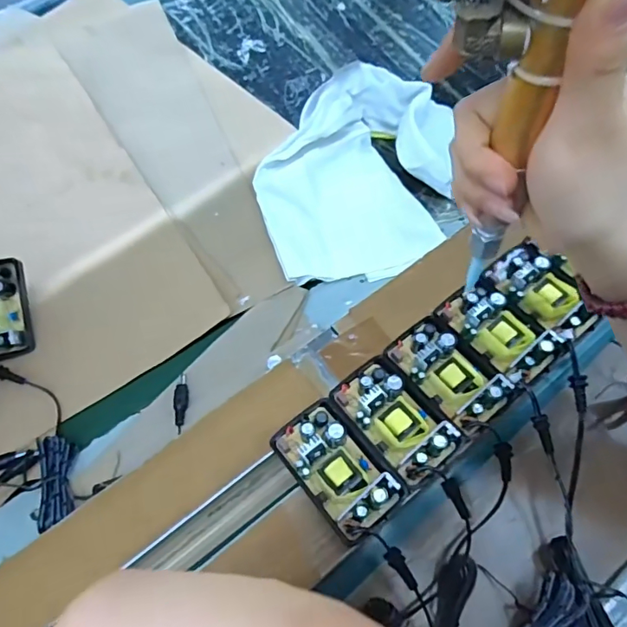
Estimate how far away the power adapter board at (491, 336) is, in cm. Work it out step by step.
Opposite edges: (448, 297), (546, 369)
True span ≈ 8.5 cm
Span in pixels = √((546 - 448)² + (369 - 297)²) = 122 px
Focal length ≈ 490 px
Distance = focal length · true span / span in pixels = 490 · 8.5 / 122 = 34.1 cm
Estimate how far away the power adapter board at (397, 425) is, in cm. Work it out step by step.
Opposite edges: (352, 374), (440, 466)
True span ≈ 8.2 cm
Span in pixels = √((440 - 352)² + (466 - 374)²) = 127 px
Distance = focal length · true span / span in pixels = 490 · 8.2 / 127 = 31.6 cm
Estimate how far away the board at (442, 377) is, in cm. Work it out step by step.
Opposite edges: (403, 333), (496, 414)
True span ≈ 8.3 cm
Span in pixels = √((496 - 403)² + (414 - 333)²) = 123 px
Distance = focal length · true span / span in pixels = 490 · 8.3 / 123 = 33.1 cm
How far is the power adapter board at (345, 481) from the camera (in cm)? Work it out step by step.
Opposite edges: (292, 419), (379, 522)
True span ≈ 8.3 cm
Span in pixels = √((379 - 292)² + (522 - 419)²) = 135 px
Distance = focal length · true span / span in pixels = 490 · 8.3 / 135 = 30.1 cm
